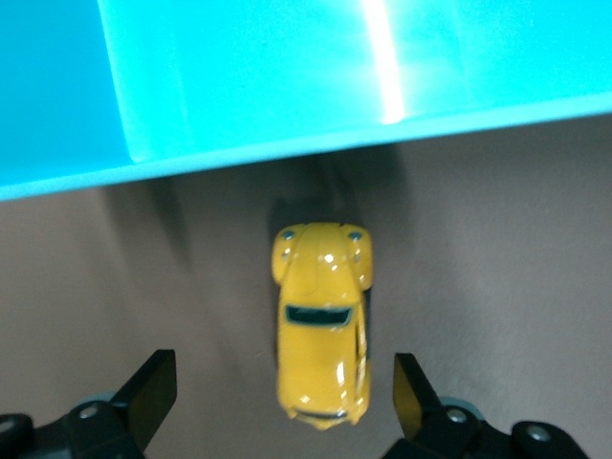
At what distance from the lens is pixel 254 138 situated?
0.187 meters

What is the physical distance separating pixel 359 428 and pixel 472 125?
6.65 inches

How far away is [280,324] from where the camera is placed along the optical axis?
0.571ft

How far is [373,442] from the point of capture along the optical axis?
0.683ft

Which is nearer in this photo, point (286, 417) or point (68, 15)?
point (68, 15)

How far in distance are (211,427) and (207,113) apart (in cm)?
18.1

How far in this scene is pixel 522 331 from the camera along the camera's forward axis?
18.7 cm

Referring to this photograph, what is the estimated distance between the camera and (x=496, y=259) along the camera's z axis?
0.182 m

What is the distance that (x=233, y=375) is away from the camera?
21.2 cm

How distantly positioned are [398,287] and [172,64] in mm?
162

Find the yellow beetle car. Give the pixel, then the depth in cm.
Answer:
(322, 320), 16.6 cm

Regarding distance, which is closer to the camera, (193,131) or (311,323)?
(311,323)

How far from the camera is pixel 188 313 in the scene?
0.686ft

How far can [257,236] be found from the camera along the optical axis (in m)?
0.197

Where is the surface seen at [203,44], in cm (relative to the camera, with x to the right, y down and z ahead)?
(-5.3, -9.4, 18.3)

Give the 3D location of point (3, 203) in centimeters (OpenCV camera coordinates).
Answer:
(-17.7, -1.8, 21.3)

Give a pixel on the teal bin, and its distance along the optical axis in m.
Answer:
(238, 85), 0.185 m

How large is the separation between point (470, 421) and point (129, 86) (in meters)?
0.204

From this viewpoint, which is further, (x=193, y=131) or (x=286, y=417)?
(x=286, y=417)
